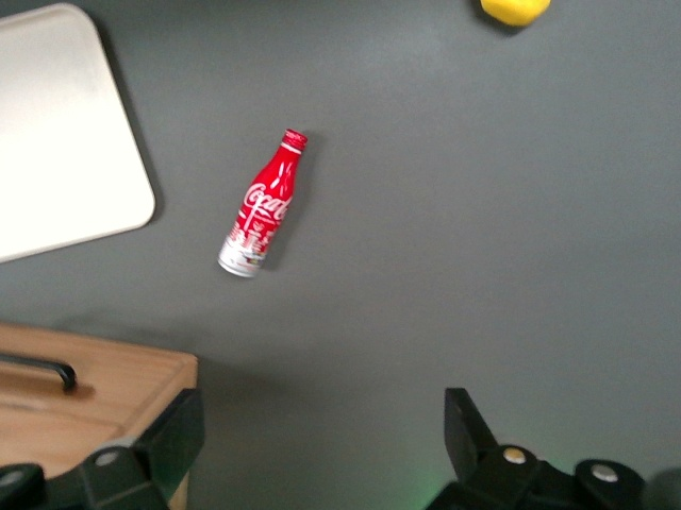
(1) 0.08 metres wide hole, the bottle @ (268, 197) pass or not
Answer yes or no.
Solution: Yes.
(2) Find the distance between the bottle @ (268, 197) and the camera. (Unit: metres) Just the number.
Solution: 0.483
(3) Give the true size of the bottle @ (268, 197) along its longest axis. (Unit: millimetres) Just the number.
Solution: 186
